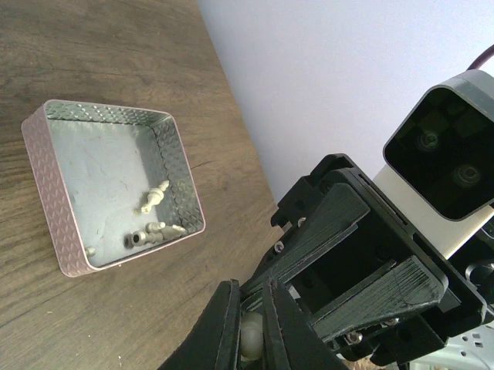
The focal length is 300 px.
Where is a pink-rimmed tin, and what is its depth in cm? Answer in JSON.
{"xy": [98, 156], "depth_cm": 36.2}
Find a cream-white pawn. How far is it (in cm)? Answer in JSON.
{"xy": [155, 196], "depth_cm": 39.5}
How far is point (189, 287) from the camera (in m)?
0.425
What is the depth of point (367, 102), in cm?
61.8
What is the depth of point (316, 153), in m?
0.692
